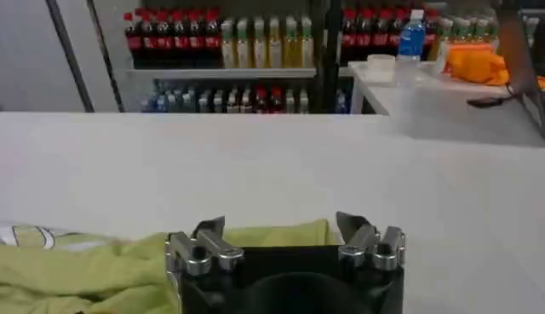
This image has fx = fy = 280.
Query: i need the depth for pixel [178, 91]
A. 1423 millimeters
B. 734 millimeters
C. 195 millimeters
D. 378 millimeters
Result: A. 1423 millimeters
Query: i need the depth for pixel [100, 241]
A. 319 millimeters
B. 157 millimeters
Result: A. 319 millimeters
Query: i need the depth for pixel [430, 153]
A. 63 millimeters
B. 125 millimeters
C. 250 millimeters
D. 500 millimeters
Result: D. 500 millimeters
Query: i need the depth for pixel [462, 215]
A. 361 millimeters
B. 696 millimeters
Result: A. 361 millimeters
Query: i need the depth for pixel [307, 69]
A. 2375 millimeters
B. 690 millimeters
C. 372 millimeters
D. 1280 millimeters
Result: D. 1280 millimeters
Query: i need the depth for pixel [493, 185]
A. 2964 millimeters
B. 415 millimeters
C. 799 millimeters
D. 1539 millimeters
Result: B. 415 millimeters
